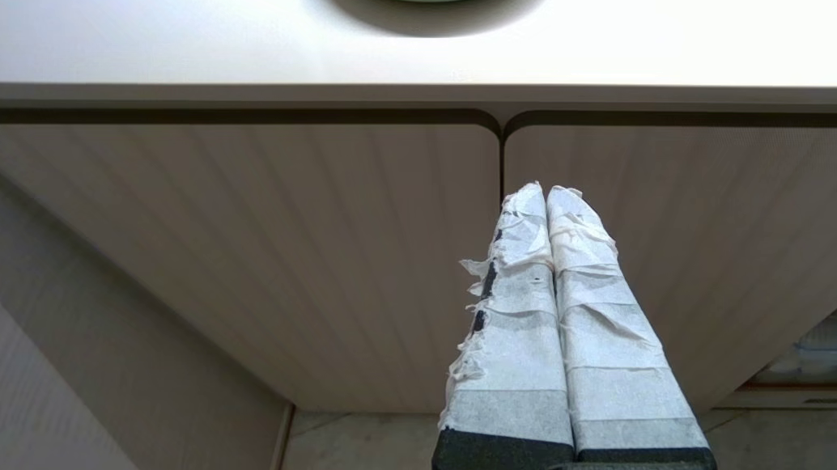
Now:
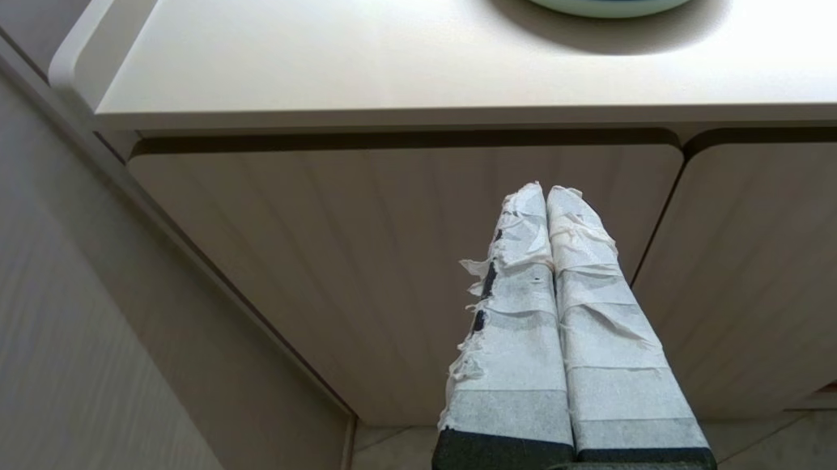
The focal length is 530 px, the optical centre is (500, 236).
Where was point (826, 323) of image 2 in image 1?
[716, 315]
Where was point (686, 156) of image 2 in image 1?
[501, 138]
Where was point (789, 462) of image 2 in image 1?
[721, 460]
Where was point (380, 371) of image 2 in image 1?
[294, 354]
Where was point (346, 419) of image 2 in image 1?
[283, 405]
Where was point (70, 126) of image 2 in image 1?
out of view
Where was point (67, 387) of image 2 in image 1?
out of view
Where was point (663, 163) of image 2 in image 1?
[483, 146]
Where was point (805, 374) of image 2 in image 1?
[719, 370]
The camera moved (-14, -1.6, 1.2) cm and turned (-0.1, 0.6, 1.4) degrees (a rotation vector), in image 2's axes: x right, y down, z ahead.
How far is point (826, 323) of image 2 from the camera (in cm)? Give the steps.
Same point in image 1: (716, 315)
Lens distortion: small
With the camera's turn undone = (716, 315) rotated by (0.1, -0.6, -1.4) degrees = (711, 309)
Parallax in x = 711 − 826 = -115 px
Pixels from centre = 711 − 500 = 211 px
Depth = (focal length × move right − pixels from centre × move ahead) ÷ parallax = (530 × (-14) − 211 × 1.2) ÷ (-115) = (-7420 − 253.2) ÷ (-115) = -7673.2 ÷ (-115) = 66.7 cm
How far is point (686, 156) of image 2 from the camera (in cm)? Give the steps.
Same point in image 1: (501, 138)
Lens distortion: small
With the camera's turn undone = (501, 138) rotated by (0.1, -0.6, -1.4) degrees = (493, 137)
Parallax in x = 493 − 686 = -193 px
Pixels from centre = 493 − 500 = -7 px
Depth = (focal length × move right − pixels from centre × move ahead) ÷ parallax = (530 × (-14) − (-7) × 1.2) ÷ (-193) = (-7420 − (-8.4)) ÷ (-193) = -7411.6 ÷ (-193) = 38.4 cm
